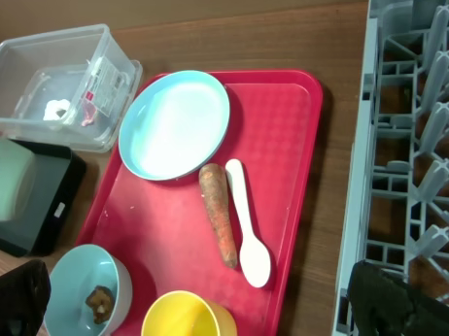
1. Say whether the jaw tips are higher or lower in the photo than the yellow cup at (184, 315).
The jaw tips are higher in the photo.
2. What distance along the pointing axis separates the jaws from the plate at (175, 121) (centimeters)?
I'd say 39.6 centimeters.
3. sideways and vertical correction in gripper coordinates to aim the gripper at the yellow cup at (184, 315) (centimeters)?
Move 1.6 centimeters to the left and 20.0 centimeters down.
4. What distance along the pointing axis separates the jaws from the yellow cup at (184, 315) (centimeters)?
I'd say 15.0 centimeters.
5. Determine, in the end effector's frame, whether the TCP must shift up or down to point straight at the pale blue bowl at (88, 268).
It's down in the gripper's frame.
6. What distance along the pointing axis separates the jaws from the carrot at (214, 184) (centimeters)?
I'd say 26.4 centimeters.
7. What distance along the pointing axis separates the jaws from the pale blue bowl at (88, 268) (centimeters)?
I'd say 25.3 centimeters.
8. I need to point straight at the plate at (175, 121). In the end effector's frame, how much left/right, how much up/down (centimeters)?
The alignment correction needed for the plate at (175, 121) in gripper coordinates is 3.9 centimeters to the left and 7.7 centimeters down.
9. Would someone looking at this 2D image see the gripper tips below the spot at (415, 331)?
No.
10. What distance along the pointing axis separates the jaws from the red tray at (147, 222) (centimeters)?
I'd say 28.9 centimeters.
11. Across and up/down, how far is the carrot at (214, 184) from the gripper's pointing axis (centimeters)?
The sideways and vertical offset from the gripper's axis to the carrot at (214, 184) is 1.7 centimeters to the right and 11.4 centimeters down.
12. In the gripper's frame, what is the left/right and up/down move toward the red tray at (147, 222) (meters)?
The in-plane displacement from the gripper axis to the red tray at (147, 222) amounts to 0.073 meters to the left and 0.188 meters down.
